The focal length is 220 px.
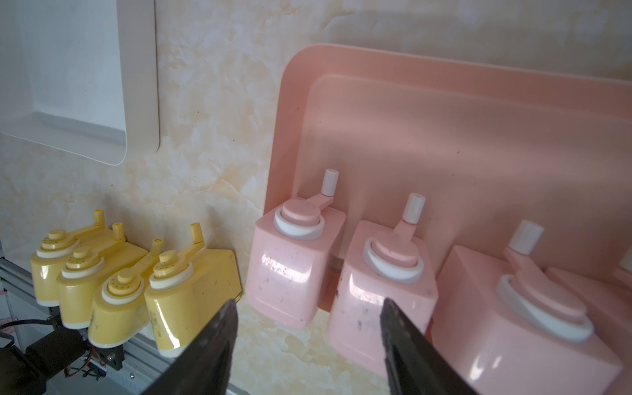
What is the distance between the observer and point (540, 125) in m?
0.147

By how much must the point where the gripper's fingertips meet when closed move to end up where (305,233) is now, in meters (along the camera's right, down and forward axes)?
(-0.003, -0.024, 0.045)

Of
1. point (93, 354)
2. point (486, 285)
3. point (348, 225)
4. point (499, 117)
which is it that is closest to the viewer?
point (486, 285)

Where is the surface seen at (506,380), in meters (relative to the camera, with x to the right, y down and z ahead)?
(0.099, 0.089, 0.110)

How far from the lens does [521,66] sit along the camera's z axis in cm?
14.6

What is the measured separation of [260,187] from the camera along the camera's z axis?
0.231 metres

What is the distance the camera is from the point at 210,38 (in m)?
0.215

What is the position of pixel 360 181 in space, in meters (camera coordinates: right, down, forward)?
(0.045, -0.006, 0.193)

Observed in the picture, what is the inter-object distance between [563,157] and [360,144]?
133 mm

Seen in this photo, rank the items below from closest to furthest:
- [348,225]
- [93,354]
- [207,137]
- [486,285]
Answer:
[486,285], [348,225], [207,137], [93,354]

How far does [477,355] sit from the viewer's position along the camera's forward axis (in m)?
0.115

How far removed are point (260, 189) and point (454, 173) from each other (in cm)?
17.4

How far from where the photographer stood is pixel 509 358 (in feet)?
0.354

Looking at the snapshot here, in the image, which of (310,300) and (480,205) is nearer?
(310,300)

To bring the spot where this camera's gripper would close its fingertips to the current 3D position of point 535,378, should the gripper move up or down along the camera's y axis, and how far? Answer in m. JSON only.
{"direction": "down", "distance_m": 0.034}

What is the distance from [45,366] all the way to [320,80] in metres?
0.582

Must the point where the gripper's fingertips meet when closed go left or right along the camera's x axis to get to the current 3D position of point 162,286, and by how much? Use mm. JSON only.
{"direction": "left", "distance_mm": 128}

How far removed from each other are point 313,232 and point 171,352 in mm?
175

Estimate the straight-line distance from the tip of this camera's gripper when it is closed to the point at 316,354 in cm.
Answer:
20.0

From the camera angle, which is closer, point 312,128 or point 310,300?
point 310,300

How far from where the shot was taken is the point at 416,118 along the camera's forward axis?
0.169 m

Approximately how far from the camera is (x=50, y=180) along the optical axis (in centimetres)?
35.9

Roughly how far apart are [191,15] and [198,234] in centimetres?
20.9

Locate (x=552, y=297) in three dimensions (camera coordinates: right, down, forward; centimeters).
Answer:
(11.9, 4.9, 10.8)

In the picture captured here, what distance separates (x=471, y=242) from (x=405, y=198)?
0.058 meters

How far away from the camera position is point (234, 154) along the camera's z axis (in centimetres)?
23.3
